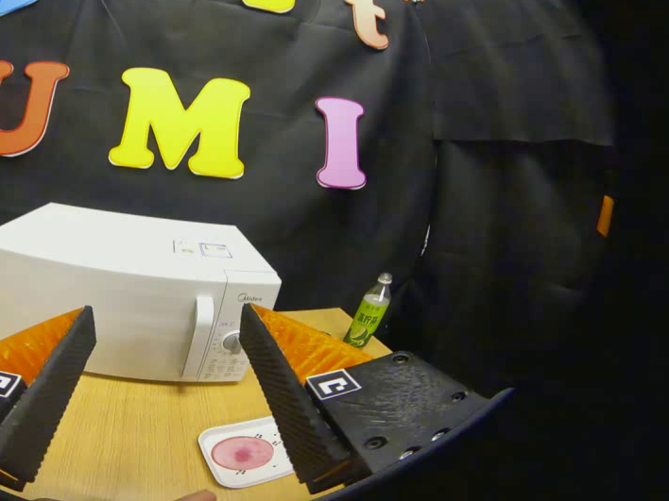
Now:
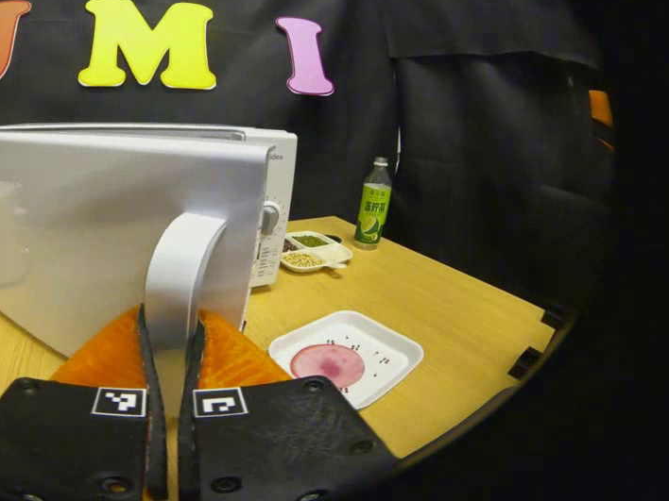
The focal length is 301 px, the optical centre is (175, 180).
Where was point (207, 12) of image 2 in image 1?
[244, 91]
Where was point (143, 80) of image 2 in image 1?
[170, 164]
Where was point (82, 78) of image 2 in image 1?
[112, 157]
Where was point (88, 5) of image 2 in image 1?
[124, 75]
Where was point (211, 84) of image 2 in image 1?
[238, 173]
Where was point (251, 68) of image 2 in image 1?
[283, 156]
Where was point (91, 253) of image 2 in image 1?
hidden
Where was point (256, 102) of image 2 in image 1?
[282, 193]
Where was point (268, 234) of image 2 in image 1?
[236, 352]
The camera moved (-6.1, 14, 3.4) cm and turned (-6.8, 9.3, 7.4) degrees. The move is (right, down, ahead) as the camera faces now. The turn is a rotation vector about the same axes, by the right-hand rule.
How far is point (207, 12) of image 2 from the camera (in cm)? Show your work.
Match in image 1: (244, 91)
Lens distortion: too large to triangulate
Depth ≈ 68.5 cm
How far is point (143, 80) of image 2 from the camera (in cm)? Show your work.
Match in image 1: (170, 164)
Lens distortion: too large to triangulate
Depth ≈ 67.2 cm
